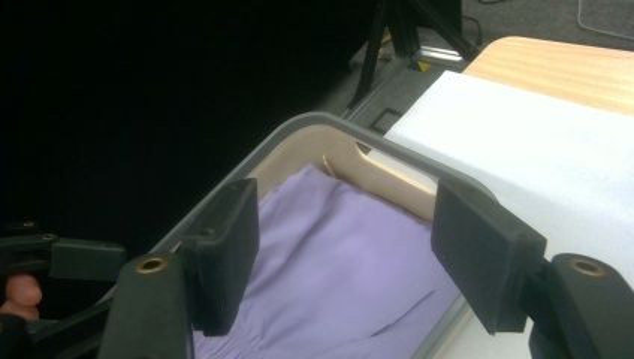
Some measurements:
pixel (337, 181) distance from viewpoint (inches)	11.8
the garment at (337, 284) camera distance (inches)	10.0
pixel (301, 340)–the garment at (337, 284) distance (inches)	1.9
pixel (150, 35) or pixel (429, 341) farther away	pixel (150, 35)
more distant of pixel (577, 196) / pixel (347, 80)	pixel (347, 80)
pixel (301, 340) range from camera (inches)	9.5
